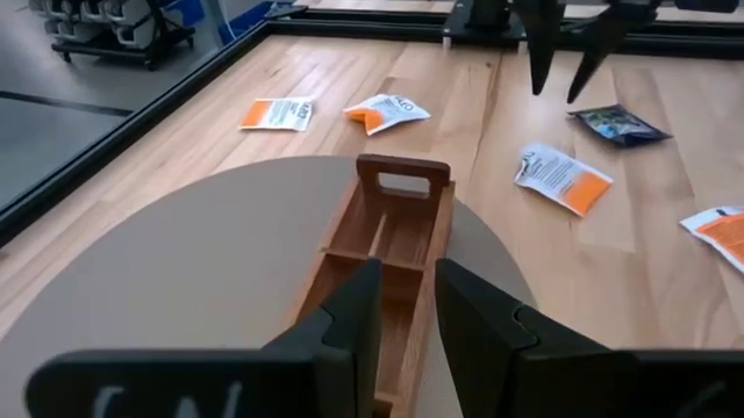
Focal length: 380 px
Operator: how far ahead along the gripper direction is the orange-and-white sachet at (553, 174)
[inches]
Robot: About 8.9 inches
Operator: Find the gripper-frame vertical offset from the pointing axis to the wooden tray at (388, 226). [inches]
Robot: 2.4 inches down
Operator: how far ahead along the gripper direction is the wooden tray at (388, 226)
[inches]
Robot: About 7.3 inches
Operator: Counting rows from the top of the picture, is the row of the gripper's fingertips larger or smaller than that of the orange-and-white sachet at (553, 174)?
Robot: Larger
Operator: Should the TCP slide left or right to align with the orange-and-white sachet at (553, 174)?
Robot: Right
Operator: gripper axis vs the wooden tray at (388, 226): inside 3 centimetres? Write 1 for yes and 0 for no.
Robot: 0
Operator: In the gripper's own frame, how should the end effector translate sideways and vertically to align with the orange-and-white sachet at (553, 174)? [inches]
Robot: 5.8 inches right; 1.0 inches down
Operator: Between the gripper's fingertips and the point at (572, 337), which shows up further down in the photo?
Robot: The point at (572, 337)
